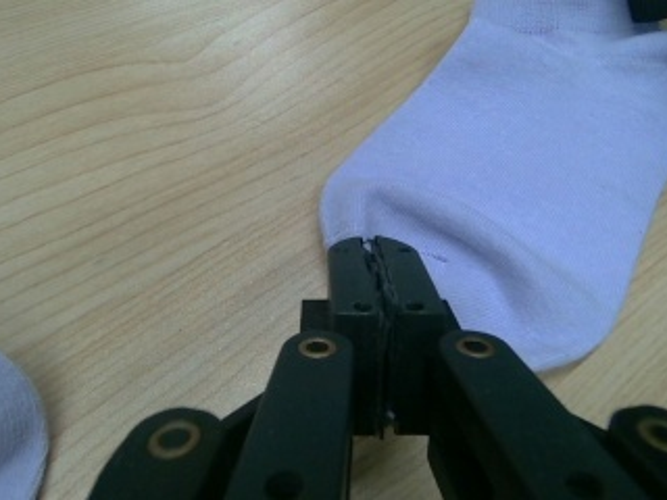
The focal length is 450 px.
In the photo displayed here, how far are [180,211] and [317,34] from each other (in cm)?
9.1

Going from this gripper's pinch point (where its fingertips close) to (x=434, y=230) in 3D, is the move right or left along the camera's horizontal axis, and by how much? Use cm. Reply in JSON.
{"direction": "right", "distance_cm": 1.8}

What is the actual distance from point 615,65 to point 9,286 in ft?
0.682

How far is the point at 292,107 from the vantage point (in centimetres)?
14.9

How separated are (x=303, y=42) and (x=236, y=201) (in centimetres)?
7.5

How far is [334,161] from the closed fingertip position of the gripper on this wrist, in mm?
43

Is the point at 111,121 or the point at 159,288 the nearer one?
the point at 159,288

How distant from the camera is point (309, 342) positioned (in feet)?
0.239

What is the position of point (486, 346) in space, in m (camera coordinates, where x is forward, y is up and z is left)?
(0.072, -0.015, -0.024)

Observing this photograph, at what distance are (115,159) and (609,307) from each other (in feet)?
0.454

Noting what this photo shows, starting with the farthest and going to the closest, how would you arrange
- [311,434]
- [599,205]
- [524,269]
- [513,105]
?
[513,105]
[599,205]
[524,269]
[311,434]

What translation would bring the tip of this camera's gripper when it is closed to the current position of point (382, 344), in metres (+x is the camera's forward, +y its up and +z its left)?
(-0.034, -0.009, -0.002)

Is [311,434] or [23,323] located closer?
[311,434]

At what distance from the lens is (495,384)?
0.207 feet

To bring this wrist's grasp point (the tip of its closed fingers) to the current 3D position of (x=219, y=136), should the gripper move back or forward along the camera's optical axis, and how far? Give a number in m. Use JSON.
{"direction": "forward", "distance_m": 0.026}

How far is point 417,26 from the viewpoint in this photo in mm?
177

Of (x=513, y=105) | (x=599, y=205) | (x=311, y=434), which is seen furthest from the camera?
(x=513, y=105)

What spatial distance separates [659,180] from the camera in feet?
0.443

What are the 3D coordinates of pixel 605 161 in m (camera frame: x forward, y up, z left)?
(0.136, 0.026, -0.081)

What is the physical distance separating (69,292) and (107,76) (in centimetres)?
8.1

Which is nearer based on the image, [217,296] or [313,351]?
[313,351]

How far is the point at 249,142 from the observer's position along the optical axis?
5.50 inches

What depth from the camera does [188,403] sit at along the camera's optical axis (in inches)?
3.94

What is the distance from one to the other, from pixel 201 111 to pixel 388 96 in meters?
0.063

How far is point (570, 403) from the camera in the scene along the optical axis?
10.2 cm

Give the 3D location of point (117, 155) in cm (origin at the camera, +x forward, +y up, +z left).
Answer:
(13.4, 2.8, 6.5)

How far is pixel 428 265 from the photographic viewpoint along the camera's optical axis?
103 millimetres
